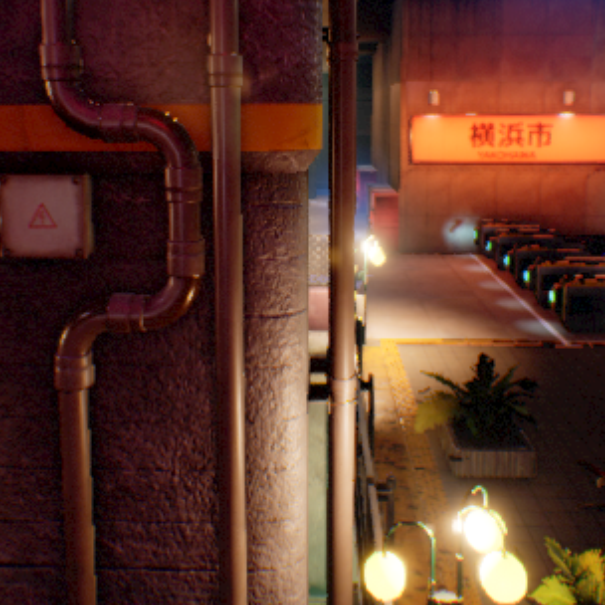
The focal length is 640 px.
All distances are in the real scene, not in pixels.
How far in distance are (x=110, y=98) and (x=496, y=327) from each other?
40.0 feet

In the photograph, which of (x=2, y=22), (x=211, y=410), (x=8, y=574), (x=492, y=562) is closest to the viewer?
(x=2, y=22)

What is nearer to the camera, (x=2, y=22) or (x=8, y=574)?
(x=2, y=22)

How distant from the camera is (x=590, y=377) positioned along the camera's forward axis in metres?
12.2

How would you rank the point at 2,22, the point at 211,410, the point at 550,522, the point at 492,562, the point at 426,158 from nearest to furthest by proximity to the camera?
the point at 2,22, the point at 492,562, the point at 211,410, the point at 550,522, the point at 426,158

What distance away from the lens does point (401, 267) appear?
20.1 meters

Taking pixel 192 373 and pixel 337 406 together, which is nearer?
pixel 192 373

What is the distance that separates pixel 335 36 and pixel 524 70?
18.1 m

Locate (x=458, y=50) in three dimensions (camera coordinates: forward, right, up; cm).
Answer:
(1993, 517, 832)

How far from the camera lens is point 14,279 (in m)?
4.63

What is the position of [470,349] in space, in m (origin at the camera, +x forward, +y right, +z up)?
(13.53, 3.45, -0.86)

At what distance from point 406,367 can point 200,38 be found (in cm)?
948

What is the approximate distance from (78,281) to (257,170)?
1.53 metres

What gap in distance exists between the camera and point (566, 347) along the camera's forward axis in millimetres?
13639

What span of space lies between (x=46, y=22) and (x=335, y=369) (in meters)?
3.29

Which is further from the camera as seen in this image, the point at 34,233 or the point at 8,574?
the point at 8,574

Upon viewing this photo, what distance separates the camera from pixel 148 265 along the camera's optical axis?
457 centimetres

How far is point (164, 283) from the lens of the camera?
4604mm

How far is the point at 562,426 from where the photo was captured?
10449 millimetres

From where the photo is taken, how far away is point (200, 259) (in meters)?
4.26

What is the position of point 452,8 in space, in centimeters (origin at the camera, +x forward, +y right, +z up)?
(1953, 494, 961)

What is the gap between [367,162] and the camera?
159 ft

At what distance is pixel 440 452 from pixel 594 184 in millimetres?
15134
